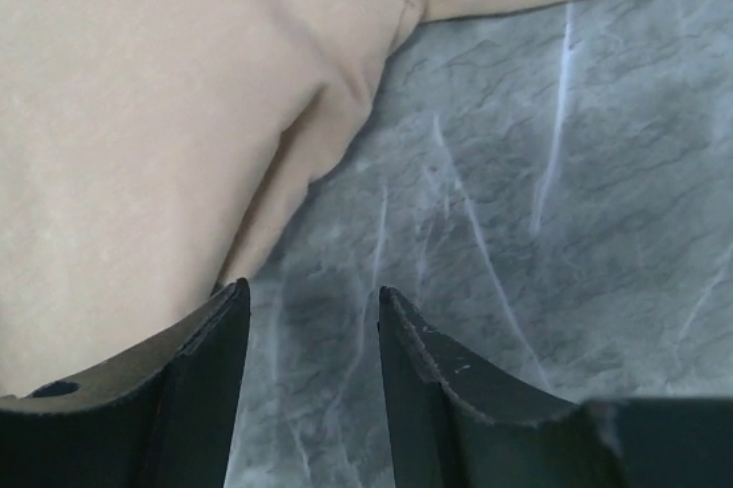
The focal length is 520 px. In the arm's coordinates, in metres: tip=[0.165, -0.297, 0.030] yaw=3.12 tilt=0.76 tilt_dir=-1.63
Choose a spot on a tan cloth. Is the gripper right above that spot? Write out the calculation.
Tan cloth: at (136, 84)
Going straight down, the gripper lands at: (313, 281)
Error right in the image ≈ -0.055 m
Error up in the image ≈ 0.062 m
Image right, in the arm's axes = (cos(yaw), sin(yaw)) = (cos(3.12), sin(3.12)) = (-1.000, 0.022)
Image up, in the arm's axes = (-sin(yaw), cos(yaw)) = (-0.022, -1.000)
Move = error right × image right + error up × image up = -0.055 × (-1.000, 0.022) + 0.062 × (-0.022, -1.000) = (0.054, -0.063) m
Target = tip + move = (0.165, -0.297) + (0.054, -0.063) = (0.219, -0.360) m
Distance to move = √(0.054² + (-0.063)²) = 0.083 m
Lined up (within 0.02 m)? 0.083 ≥ 0.02, so no
